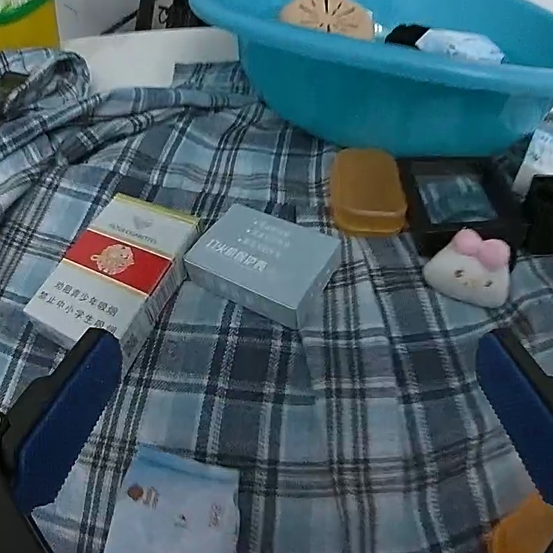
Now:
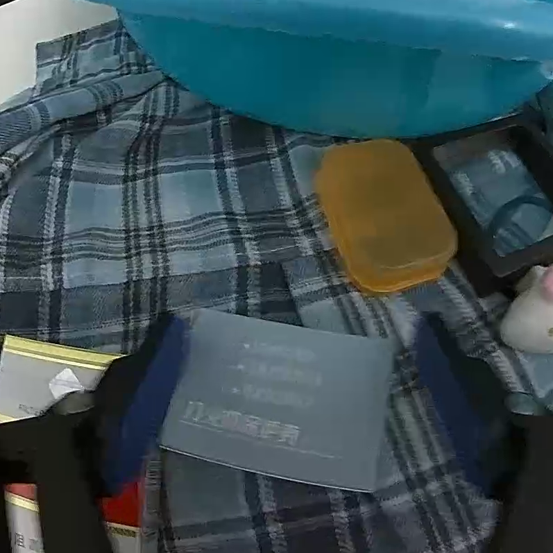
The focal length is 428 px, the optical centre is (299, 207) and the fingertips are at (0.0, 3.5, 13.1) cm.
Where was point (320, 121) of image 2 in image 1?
[347, 137]
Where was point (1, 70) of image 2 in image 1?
[145, 73]
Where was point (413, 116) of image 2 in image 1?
[407, 137]
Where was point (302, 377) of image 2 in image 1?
[281, 243]
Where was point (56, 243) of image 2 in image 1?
[165, 163]
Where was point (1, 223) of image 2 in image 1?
[135, 143]
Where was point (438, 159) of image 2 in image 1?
[415, 171]
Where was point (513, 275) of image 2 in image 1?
[439, 235]
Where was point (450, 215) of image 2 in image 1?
[406, 194]
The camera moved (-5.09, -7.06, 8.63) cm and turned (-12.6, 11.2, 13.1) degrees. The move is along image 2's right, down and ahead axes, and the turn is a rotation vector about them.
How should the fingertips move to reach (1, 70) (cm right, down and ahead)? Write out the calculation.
Same point in image 1: (145, 73)
Lens distortion: too large to triangulate
Depth ≈ 23.5 cm
Right of the camera ≈ -21.0 cm
Down from the camera ≈ -9.6 cm
From the fingertips = (right, down, depth) − fingertips = (-21.0, -9.6, 23.5) − (0.0, 3.5, 13.1) = (-21.0, -13.1, 10.4) cm
If I closed now, would that point be between the fingertips? no
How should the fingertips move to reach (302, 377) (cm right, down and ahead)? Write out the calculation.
Same point in image 1: (281, 243)
Lens distortion: small
Corrected for the turn = (281, 243) rotated by (12.6, -11.2, -13.1) degrees = (194, 162)
Disparity in y = 162 − 377 = -215 px
Pixels from centre = 162 − 207 = -45 px
Depth = (focal length × move down − pixels from centre × move ahead) / disparity = (428 × (-7.06) − (-45) × 8.63) / (-215) = (-3021.68 − (-388.35)) / (-215) = -2633.33 / (-215) = 12.2 cm
Right of the camera ≈ 0.1 cm
Down from the camera ≈ 5.1 cm
From the fingertips = (right, down, depth) − fingertips = (0.1, 5.1, 12.2) − (0.0, 3.5, 13.1) = (0.1, 1.6, -0.9) cm
If I closed now, would that point be between the fingertips? maybe
